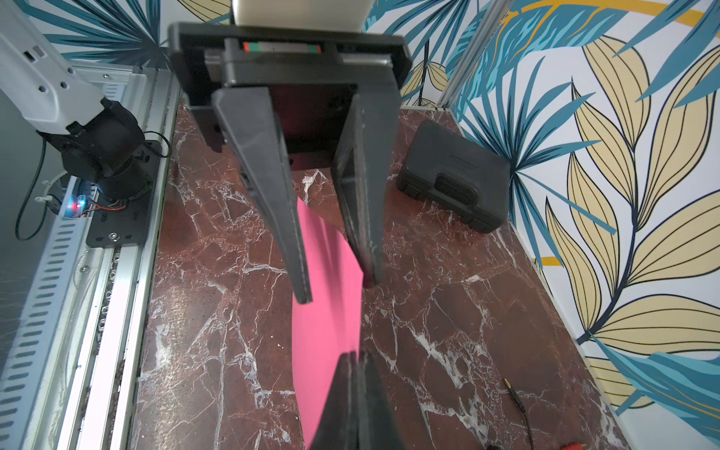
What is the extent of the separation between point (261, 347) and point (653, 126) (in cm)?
67.3

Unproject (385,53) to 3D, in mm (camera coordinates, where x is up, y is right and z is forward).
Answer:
(76, 15, 122)

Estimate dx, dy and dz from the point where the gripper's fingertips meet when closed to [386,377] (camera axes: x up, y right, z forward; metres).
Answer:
(-0.169, 0.049, 0.289)

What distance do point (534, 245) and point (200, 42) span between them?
68.5cm

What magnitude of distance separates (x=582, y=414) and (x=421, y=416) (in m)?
0.291

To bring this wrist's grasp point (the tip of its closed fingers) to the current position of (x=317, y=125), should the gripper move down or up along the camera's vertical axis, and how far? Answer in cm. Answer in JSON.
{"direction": "up", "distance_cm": 9.7}

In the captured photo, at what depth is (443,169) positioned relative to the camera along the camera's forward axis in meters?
0.536

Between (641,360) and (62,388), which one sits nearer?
(62,388)

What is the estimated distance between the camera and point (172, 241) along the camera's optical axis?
40.7 cm

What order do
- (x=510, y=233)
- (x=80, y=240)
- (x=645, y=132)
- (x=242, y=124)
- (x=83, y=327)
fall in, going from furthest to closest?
(x=510, y=233) > (x=645, y=132) > (x=80, y=240) > (x=83, y=327) > (x=242, y=124)

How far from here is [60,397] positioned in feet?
0.967

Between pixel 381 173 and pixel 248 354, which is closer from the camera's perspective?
pixel 381 173

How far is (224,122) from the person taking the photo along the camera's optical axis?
95 mm

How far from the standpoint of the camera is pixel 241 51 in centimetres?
9.8

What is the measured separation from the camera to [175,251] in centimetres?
40.1

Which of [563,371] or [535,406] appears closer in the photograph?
[535,406]

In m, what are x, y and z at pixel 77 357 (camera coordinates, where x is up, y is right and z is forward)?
(-0.158, -0.344, 0.315)

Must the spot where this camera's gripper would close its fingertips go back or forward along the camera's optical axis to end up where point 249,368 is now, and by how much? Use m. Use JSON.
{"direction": "forward", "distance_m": 0.255}

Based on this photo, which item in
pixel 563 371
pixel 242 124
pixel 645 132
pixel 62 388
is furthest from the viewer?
pixel 563 371

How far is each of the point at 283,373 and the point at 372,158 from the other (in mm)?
352

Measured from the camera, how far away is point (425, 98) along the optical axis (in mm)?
806

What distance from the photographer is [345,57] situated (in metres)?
0.115

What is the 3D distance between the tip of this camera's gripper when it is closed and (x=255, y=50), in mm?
121

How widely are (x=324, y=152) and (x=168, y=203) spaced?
16.39 inches

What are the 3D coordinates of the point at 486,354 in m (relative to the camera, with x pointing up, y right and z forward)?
(-0.213, 0.229, 0.434)

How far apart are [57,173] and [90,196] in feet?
0.232

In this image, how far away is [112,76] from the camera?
0.530m
